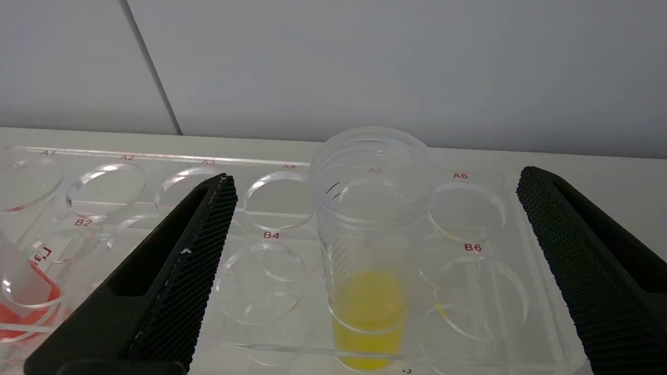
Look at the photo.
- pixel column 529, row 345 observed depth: 0.176 m
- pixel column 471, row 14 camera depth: 0.223 m
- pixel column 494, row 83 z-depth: 0.254 m
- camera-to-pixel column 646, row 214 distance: 0.231 m
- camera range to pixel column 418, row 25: 0.231 m
